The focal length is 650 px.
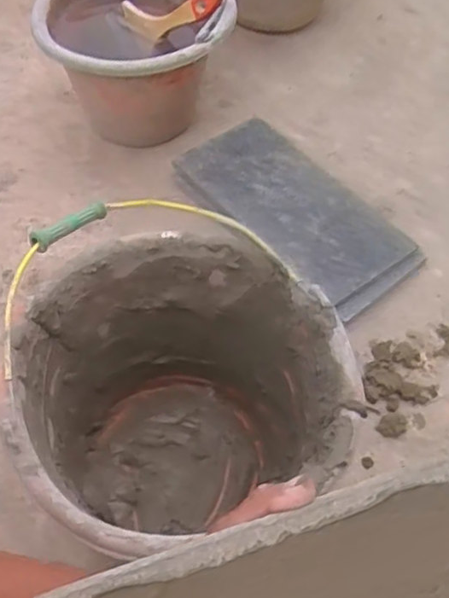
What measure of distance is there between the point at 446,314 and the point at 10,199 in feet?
1.853

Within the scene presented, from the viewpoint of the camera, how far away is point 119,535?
41.7 cm

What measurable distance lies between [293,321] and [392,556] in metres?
0.225

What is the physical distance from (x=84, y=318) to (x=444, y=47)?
2.737 feet

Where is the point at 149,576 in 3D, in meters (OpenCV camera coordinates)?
(-0.039, 0.145, 0.331)

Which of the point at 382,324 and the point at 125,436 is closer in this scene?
the point at 125,436

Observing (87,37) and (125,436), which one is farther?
(87,37)

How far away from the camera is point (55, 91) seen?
0.989 m

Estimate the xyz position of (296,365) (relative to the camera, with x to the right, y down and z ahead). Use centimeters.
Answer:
(6.1, 5.9, 57.8)

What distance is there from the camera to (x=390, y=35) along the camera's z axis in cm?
112.8

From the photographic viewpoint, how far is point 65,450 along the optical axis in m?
0.573

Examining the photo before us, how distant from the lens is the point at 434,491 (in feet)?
1.324

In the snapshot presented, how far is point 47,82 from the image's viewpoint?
1003mm

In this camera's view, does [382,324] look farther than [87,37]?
No

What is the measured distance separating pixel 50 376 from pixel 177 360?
154mm

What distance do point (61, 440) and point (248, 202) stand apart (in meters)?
0.403

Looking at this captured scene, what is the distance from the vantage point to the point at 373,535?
0.383 metres

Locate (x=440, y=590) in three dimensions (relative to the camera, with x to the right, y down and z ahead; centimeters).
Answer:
(12.7, 17.3, 39.3)

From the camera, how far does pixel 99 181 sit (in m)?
0.888

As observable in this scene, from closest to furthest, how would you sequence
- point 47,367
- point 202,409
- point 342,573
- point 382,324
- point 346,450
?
1. point 342,573
2. point 346,450
3. point 47,367
4. point 202,409
5. point 382,324

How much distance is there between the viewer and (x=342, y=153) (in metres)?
0.950

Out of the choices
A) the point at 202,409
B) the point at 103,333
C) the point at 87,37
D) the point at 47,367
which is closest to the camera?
the point at 47,367

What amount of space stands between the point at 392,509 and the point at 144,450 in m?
0.316
